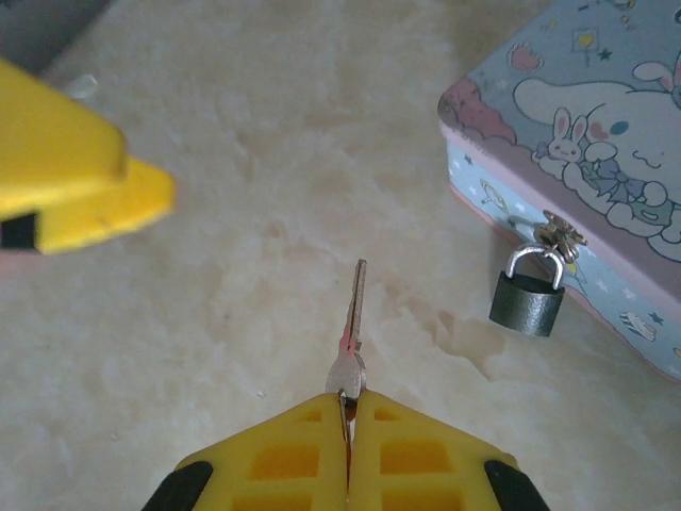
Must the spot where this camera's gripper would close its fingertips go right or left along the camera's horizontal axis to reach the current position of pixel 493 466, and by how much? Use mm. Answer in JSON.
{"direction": "right", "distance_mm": 22}

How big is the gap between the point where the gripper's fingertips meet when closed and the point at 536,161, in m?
0.15

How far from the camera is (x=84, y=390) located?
29.3cm

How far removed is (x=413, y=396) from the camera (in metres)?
0.23

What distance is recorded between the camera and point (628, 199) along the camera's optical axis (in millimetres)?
166

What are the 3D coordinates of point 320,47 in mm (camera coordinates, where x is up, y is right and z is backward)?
(179, -17, -350)

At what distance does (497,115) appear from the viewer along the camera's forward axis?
0.20 meters

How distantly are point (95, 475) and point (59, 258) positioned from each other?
17.9cm

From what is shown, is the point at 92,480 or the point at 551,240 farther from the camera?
the point at 92,480

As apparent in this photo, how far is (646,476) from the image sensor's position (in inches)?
7.57

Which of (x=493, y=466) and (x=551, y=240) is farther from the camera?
(x=551, y=240)

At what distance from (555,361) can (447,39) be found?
0.24 meters

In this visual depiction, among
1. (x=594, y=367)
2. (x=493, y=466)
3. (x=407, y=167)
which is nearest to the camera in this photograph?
(x=493, y=466)

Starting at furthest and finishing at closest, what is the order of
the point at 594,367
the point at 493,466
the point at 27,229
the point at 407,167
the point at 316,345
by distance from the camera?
the point at 407,167 → the point at 316,345 → the point at 594,367 → the point at 27,229 → the point at 493,466

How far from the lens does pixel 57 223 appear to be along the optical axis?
7.04 inches

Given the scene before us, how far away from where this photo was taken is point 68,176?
104mm

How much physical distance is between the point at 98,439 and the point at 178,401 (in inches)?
2.47

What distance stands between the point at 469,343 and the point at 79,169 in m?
0.20

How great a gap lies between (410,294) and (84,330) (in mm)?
244

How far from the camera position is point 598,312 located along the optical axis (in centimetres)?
21.5

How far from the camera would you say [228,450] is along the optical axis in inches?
2.65

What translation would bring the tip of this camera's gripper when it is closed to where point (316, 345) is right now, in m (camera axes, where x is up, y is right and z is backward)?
(-0.017, -0.015, -0.165)

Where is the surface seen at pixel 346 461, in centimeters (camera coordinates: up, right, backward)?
(-3.2, 0.1, -6.5)

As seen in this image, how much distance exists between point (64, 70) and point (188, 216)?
0.28m

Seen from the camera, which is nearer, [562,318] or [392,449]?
[392,449]

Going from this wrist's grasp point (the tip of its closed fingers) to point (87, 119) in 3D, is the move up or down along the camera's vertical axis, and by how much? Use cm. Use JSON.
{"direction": "up", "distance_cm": 7.2}

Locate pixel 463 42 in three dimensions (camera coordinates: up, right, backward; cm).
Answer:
(16.3, 9.2, -31.1)
